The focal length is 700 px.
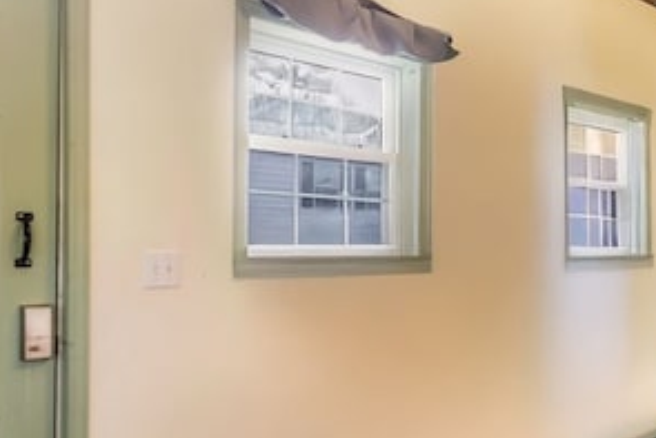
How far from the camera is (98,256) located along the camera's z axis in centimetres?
230

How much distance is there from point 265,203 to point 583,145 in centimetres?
248

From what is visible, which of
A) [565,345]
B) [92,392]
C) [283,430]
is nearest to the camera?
[92,392]

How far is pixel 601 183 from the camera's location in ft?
14.8

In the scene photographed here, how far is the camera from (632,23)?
15.0ft

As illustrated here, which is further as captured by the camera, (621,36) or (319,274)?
(621,36)

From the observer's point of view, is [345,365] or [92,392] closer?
[92,392]

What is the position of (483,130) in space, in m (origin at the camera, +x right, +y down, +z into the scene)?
(0.80, -0.45, 3.51)

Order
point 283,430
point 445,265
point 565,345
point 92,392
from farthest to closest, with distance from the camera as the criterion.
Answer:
point 565,345
point 445,265
point 283,430
point 92,392

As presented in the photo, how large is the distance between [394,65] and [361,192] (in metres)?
0.61

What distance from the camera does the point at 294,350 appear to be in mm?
2738

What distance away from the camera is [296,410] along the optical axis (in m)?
2.73

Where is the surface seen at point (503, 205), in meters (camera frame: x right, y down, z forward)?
(0.93, -0.07, 3.58)

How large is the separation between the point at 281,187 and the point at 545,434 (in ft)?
6.96

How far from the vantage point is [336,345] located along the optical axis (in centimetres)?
286

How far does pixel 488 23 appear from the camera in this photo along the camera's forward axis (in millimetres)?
3566

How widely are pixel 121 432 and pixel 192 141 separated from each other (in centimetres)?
100

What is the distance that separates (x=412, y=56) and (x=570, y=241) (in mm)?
1732

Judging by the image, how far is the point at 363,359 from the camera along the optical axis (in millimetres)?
2944

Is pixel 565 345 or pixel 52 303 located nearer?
pixel 52 303

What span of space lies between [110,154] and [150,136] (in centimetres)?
15

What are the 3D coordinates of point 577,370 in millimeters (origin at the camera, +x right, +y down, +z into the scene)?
(1481, 898, 3954)

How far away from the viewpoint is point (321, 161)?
3.04m
